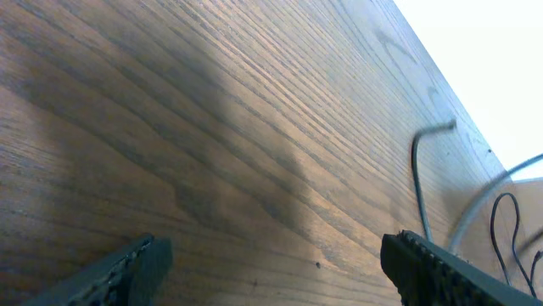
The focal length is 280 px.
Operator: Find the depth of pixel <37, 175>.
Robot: around 8.3 cm
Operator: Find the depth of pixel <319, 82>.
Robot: around 19.9 cm
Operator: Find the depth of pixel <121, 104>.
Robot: around 10.4 cm
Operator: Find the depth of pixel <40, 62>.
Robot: around 8.9 cm
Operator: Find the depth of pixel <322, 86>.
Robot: around 20.0 cm
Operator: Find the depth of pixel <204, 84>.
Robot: around 13.1 cm
